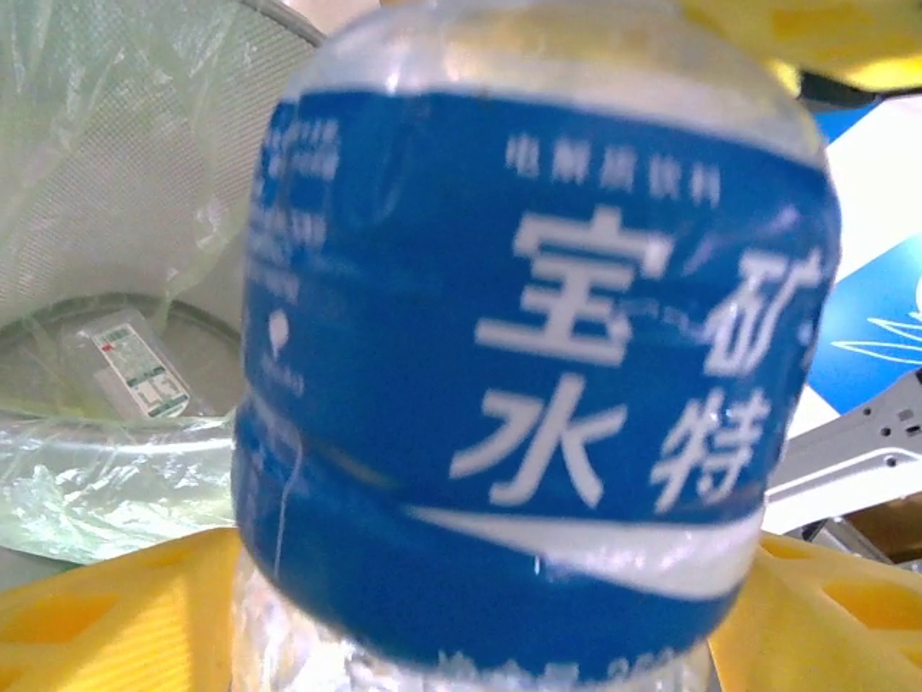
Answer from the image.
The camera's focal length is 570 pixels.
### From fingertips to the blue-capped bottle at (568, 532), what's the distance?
The straight-line distance between the gripper tips and the blue-capped bottle at (568, 532) is 0.038m.

